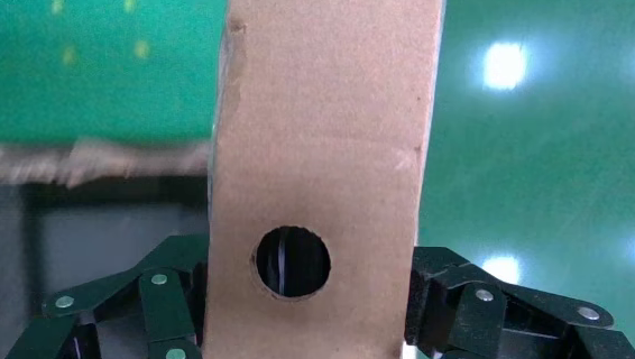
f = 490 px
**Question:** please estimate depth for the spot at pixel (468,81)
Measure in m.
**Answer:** 0.646

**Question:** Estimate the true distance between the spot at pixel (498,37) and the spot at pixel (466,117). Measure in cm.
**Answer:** 10.7

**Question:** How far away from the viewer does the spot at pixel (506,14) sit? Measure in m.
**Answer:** 0.653

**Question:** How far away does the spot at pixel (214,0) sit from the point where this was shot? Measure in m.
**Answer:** 0.542

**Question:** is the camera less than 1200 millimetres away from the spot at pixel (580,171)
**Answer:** yes

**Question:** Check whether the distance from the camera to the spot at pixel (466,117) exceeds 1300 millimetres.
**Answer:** no

